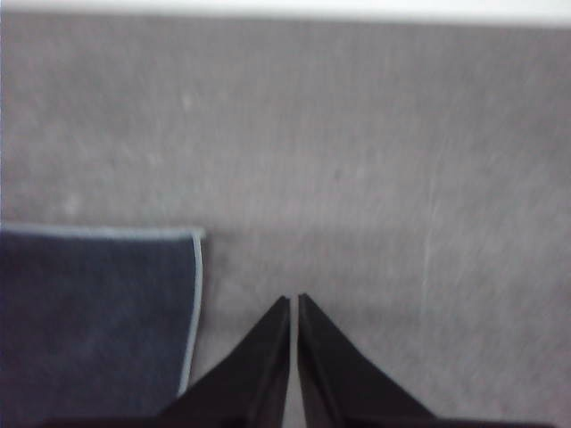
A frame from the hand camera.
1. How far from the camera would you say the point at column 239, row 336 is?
Around 31.7 centimetres
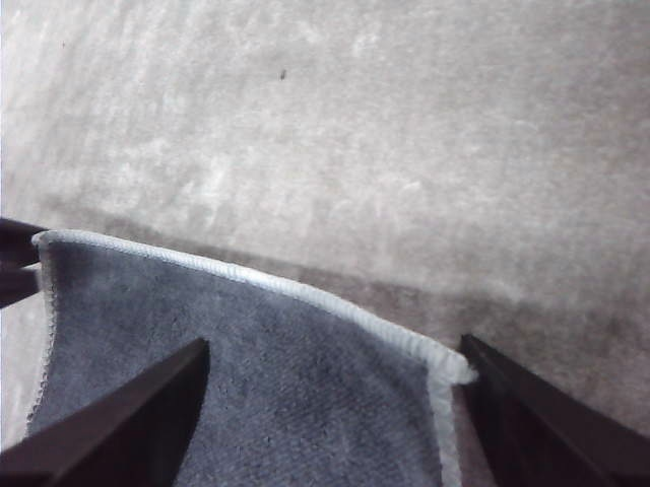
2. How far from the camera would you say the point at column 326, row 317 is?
Around 14.9 centimetres
